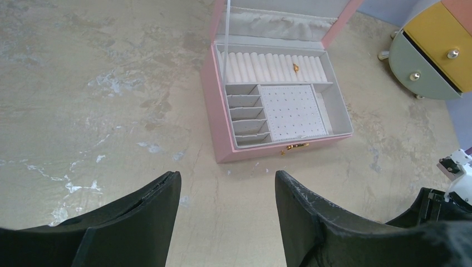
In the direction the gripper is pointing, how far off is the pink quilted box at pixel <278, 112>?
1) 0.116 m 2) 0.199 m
2
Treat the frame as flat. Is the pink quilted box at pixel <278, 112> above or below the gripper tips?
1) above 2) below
1
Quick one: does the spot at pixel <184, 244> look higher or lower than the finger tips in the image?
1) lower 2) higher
1
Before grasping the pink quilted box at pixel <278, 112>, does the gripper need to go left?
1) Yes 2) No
2
